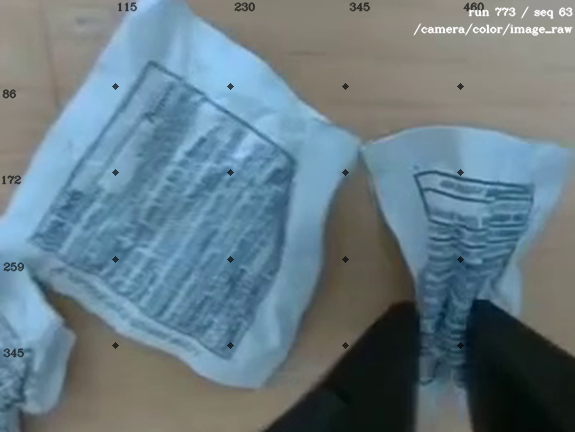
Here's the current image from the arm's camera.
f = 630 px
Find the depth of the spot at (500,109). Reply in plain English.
Relative to the camera, the spot at (500,109) sits at a depth of 0.101 m.
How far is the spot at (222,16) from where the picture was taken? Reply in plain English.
The distance from the camera to the spot at (222,16) comes out to 0.096 m.
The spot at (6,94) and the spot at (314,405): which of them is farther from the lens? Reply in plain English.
In terms of distance to the camera, between the spot at (6,94) and the spot at (314,405) the larger belongs to the spot at (6,94).
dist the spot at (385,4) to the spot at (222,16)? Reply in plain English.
The vector from the spot at (385,4) to the spot at (222,16) has a length of 0.025 m.
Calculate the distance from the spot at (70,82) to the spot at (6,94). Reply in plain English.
From the spot at (70,82) to the spot at (6,94) it is 0.009 m.
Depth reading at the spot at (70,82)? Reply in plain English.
The camera depth at the spot at (70,82) is 0.098 m.
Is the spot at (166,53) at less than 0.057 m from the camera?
No
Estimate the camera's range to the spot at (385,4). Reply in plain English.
The range from the camera to the spot at (385,4) is 0.096 m.
